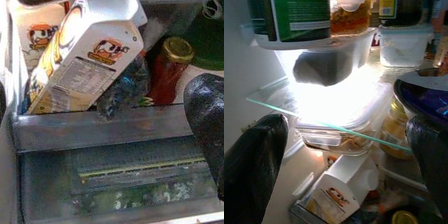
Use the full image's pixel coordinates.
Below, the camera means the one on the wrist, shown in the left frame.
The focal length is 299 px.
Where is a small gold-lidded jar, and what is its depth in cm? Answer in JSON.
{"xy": [168, 66], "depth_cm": 36.6}
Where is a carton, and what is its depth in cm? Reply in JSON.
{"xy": [84, 59], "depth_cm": 32.0}
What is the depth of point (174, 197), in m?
0.447
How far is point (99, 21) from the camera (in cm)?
28.9
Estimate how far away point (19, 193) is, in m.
0.426
